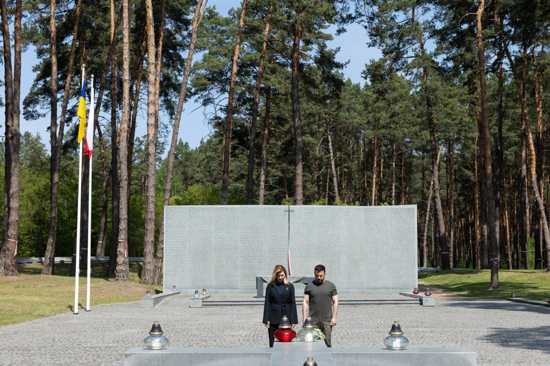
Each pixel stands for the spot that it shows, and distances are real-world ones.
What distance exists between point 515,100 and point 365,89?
16702 mm

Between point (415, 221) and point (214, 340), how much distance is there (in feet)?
47.5

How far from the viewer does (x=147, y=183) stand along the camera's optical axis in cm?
2669

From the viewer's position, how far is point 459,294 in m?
26.9

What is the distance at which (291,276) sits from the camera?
23234 millimetres

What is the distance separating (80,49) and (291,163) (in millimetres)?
25102

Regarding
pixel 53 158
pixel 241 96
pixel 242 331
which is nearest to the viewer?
pixel 242 331

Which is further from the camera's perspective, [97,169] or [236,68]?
[97,169]

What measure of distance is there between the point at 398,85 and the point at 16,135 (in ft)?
70.5

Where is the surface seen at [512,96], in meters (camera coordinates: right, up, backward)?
(17.91, 6.57, -44.84)

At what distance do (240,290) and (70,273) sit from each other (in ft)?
44.1

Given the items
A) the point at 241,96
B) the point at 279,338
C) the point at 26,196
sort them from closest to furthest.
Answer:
the point at 279,338, the point at 241,96, the point at 26,196

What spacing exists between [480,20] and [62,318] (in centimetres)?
2195

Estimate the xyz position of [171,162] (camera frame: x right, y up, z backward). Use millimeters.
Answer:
(-5000, 969, -28750)

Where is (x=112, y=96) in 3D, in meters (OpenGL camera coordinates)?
(-8.97, 4.78, -32.81)

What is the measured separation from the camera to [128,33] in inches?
1065

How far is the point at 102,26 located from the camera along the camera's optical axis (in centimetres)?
3597

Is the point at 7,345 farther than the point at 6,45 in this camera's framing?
No

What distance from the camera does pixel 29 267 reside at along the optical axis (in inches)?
1492

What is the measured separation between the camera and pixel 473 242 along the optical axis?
69812 mm

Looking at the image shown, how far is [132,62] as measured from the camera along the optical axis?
3734 centimetres

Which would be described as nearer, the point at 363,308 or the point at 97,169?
the point at 363,308

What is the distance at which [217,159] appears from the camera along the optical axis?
5578 centimetres
